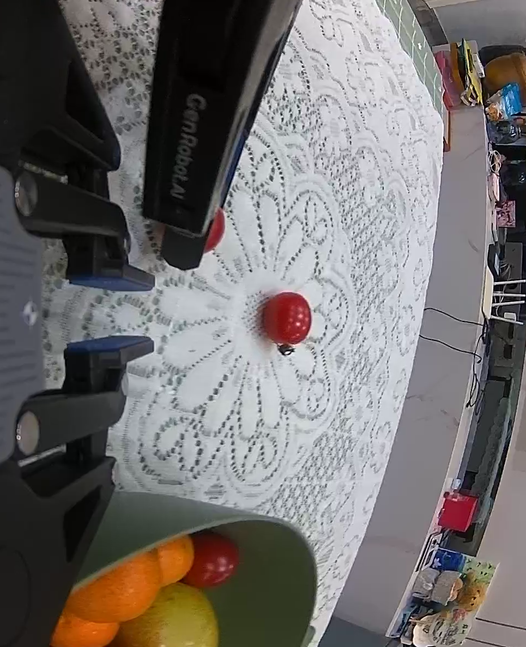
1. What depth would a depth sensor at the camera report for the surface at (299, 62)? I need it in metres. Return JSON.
{"answer_m": 0.266}
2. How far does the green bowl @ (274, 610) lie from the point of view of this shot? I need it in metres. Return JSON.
{"answer_m": 0.187}
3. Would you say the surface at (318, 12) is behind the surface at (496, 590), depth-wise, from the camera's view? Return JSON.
{"answer": false}
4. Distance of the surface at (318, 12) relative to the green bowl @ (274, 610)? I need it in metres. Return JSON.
{"answer_m": 0.450}
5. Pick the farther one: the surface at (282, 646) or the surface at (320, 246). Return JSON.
{"answer": "surface at (320, 246)"}
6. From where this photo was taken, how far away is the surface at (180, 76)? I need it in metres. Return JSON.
{"answer_m": 0.069}
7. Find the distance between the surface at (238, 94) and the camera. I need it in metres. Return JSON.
{"answer_m": 0.070}
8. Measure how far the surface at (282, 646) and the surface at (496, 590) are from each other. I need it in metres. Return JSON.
{"answer_m": 1.605}
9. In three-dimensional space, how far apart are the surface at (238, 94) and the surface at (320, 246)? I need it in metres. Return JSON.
{"answer_m": 0.237}
